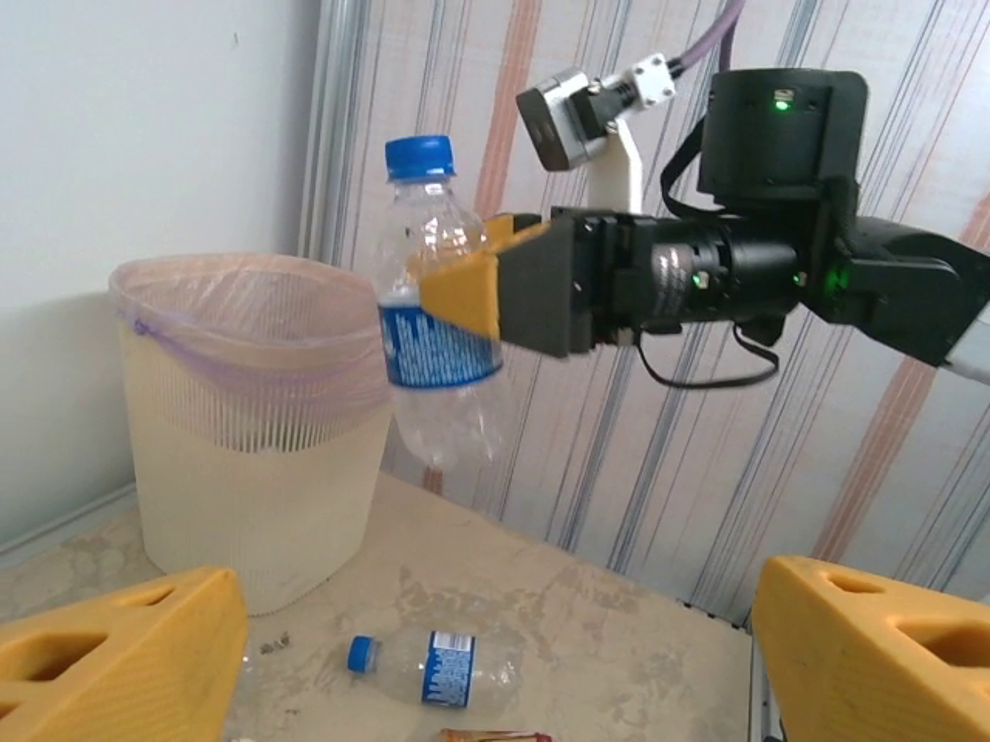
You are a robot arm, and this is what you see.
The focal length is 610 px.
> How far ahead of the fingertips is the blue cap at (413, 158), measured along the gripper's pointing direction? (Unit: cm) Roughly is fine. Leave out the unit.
22
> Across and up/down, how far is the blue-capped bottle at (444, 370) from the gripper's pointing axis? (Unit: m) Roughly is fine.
0.02 left, then 0.05 down
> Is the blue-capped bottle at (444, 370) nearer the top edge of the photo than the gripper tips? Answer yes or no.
yes
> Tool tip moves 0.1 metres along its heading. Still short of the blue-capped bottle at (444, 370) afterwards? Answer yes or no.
yes
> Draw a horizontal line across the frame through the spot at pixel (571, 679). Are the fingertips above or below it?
above
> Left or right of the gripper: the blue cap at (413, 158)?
left
